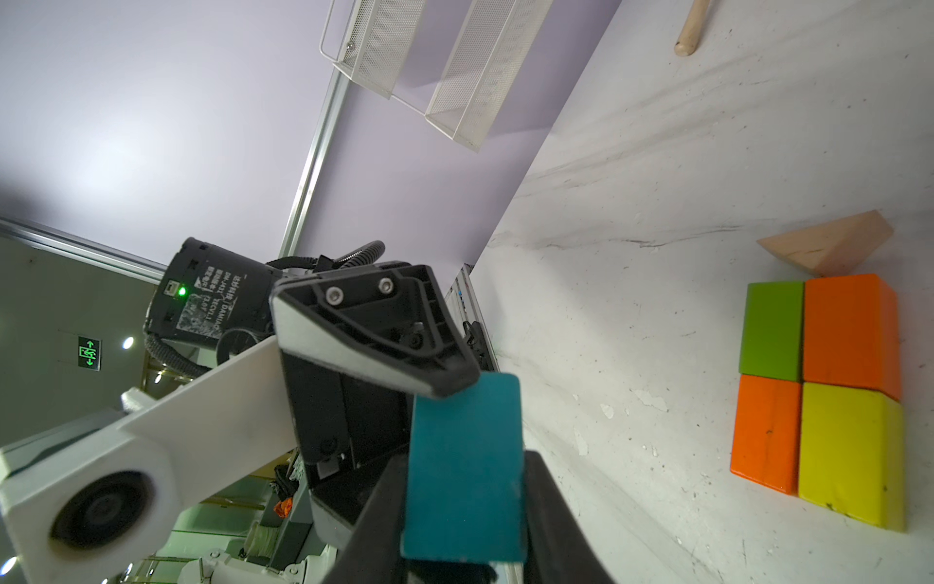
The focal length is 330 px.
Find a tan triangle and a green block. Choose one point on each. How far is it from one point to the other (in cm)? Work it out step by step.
Tan triangle: at (829, 247), depth ~ 20.1 cm
Green block: at (769, 330), depth ~ 21.4 cm
Difference in the image plane ~ 5.6 cm
Depth difference = 21.4 - 20.1 = 1.3 cm
Distance = sqrt(difference in the image plane**2 + depth difference**2) = sqrt(5.6**2 + 1.3**2) = 5.7 cm
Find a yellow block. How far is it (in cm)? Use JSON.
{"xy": [849, 455], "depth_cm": 16.8}
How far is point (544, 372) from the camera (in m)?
0.438
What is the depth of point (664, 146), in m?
0.381
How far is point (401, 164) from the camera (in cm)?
69.9
